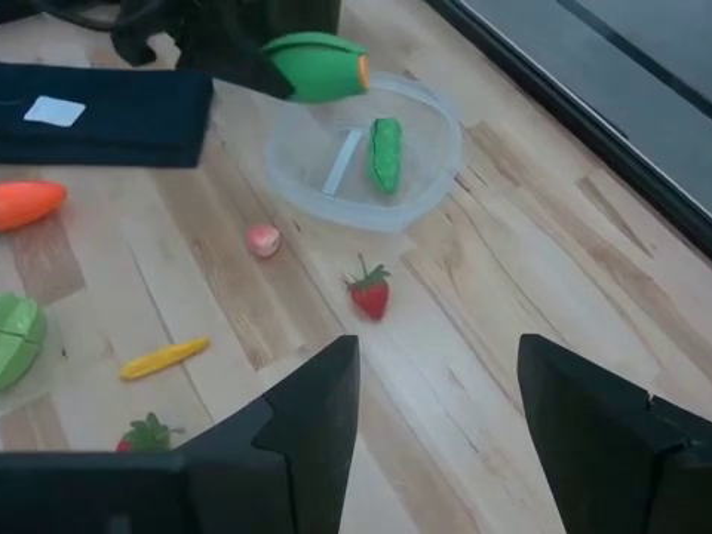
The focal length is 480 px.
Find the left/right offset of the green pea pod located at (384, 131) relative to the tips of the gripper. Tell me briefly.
2.0 centimeters to the left, more or less.
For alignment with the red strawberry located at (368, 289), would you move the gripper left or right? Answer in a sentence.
Pretty sure it's left.
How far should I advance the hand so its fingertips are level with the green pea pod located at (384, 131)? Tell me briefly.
Around 39.0 centimeters forward.
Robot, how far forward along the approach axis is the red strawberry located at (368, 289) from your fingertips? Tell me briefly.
Looks like 26.8 centimeters.
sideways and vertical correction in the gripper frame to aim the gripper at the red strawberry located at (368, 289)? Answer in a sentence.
Shift 3.2 centimeters to the left and 9.9 centimeters down.
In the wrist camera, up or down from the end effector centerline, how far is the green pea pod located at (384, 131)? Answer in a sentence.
That's 1.7 centimeters up, gripper frame.
